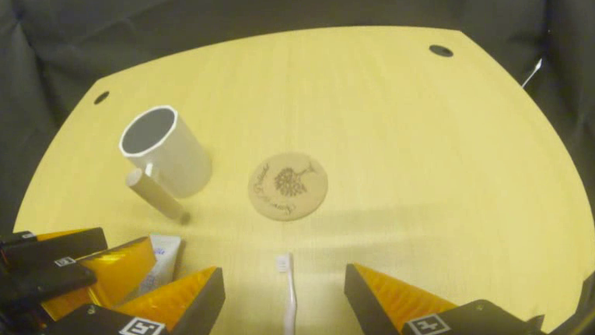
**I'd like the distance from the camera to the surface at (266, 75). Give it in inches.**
16.0 in

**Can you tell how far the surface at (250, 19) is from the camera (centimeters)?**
51.8 cm

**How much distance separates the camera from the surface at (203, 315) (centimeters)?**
10.0 cm

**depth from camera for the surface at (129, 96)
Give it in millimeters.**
449 mm

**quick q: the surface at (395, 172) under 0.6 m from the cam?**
yes

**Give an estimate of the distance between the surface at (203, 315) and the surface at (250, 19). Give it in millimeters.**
661 mm

